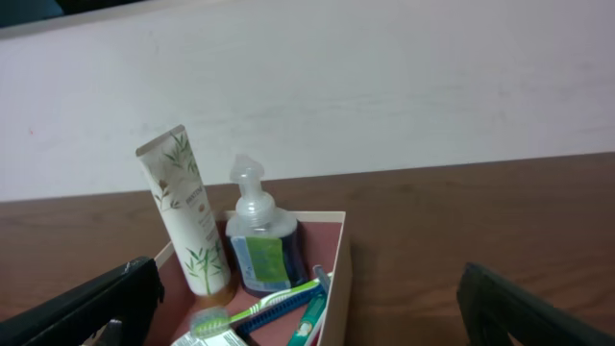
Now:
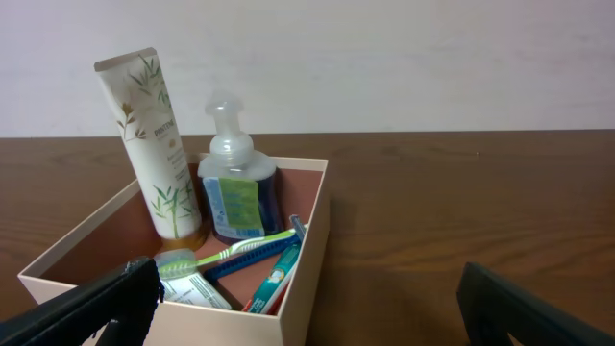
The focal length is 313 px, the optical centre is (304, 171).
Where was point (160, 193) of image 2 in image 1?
[193, 254]
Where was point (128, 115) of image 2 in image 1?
[164, 190]
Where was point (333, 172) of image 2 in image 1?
[352, 219]
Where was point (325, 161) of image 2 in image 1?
[343, 213]
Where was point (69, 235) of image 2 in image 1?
hidden
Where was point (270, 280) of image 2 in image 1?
[299, 333]
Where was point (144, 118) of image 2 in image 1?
[177, 189]
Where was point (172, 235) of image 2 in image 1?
[205, 292]
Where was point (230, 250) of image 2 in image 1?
[259, 304]
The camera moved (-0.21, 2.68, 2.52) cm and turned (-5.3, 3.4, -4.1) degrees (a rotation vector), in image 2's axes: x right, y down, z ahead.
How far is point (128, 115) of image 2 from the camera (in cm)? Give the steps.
In image 1: (164, 190)
Lens distortion: small
Corrected for the turn = (164, 190) rotated by (5.3, -3.4, 4.1) degrees = (141, 150)
Disparity in y = 150 − 115 = 35 px
Pixels from centre = 150 − 171 = -21 px
Depth = (focal length × move down − pixels from centre × move ahead) / disparity = (313 × 2.68 − (-21) × 2.52) / 35 = (838.84 − (-52.92)) / 35 = 891.76 / 35 = 25.5 cm
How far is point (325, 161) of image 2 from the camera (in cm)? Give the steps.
In image 1: (343, 213)
Lens distortion: small
Corrected for the turn = (343, 213) rotated by (5.3, -3.4, 4.1) degrees = (322, 186)
Disparity in y = 186 − 161 = 25 px
Pixels from centre = 186 − 171 = 15 px
Depth = (focal length × move down − pixels from centre × move ahead) / disparity = (313 × 2.68 − 15 × 2.52) / 25 = (838.84 − 37.8) / 25 = 801.04 / 25 = 32.0 cm
